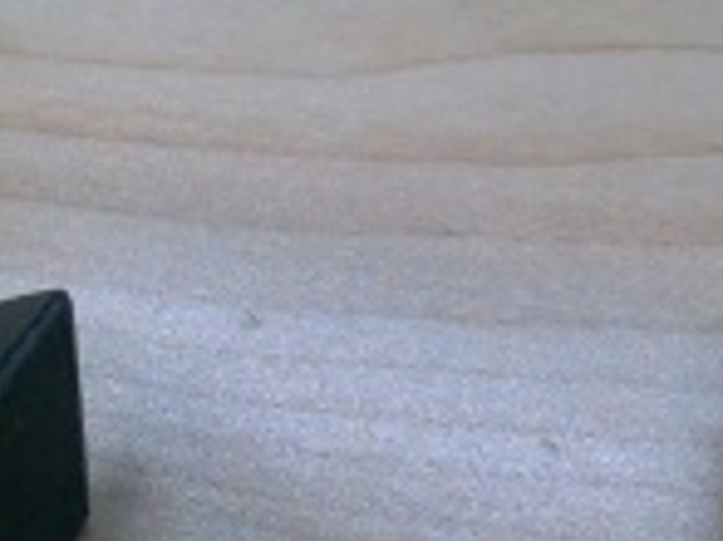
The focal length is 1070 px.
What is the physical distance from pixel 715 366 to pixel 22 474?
70mm

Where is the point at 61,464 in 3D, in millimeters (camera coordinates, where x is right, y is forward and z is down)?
(-25, 87, 16)

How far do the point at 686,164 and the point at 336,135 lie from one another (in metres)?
0.040

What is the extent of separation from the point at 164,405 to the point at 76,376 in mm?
19

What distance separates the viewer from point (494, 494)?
103 millimetres

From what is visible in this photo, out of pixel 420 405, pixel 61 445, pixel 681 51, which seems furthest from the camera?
pixel 681 51

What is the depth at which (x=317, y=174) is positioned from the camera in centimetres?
12.3

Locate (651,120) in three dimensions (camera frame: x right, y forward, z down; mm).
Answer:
(34, 127, -18)

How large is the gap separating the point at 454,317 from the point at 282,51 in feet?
0.137

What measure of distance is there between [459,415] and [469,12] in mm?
55

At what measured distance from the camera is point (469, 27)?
5.31 inches

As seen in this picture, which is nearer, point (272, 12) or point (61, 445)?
point (61, 445)

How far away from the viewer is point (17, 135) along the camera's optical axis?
12.6 centimetres

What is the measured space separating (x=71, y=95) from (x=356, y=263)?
0.136 feet

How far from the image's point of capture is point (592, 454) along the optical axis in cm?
10.6

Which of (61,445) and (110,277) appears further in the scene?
(110,277)

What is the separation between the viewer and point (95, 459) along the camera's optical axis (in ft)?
0.344

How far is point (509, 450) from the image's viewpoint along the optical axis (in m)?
0.106

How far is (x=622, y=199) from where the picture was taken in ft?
0.398

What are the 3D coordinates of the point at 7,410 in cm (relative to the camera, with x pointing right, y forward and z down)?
(-2.5, 7.6, 1.0)

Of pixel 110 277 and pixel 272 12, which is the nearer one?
pixel 110 277

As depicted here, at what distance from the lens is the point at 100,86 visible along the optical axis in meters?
0.130

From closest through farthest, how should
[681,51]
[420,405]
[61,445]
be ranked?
1. [61,445]
2. [420,405]
3. [681,51]
